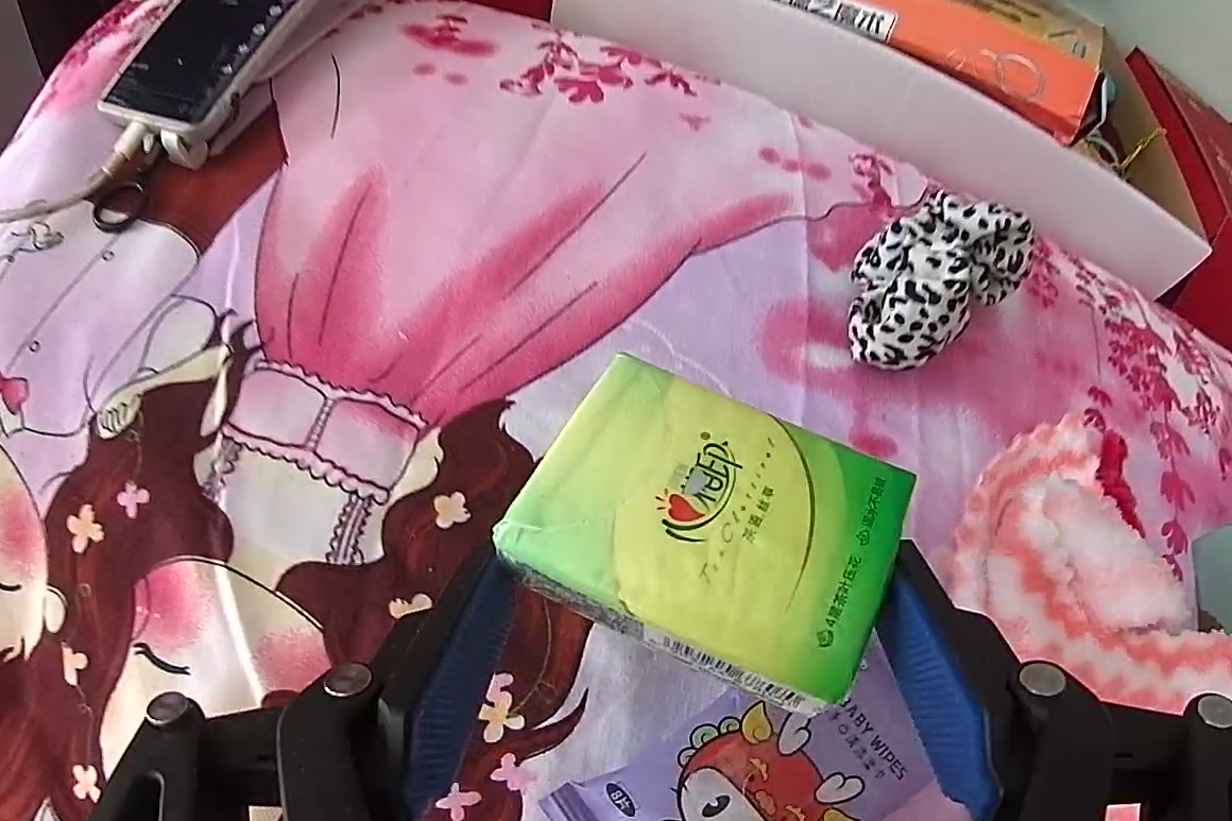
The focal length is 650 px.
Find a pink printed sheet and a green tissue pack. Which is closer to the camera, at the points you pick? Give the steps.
Pink printed sheet: at (191, 450), depth: about 15.0 cm
Green tissue pack: at (704, 527), depth: about 10.6 cm
Compare the depths: 10.6 < 15.0
Closer: green tissue pack
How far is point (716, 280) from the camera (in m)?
0.230
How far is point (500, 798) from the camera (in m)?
0.137
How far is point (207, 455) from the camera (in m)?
0.152
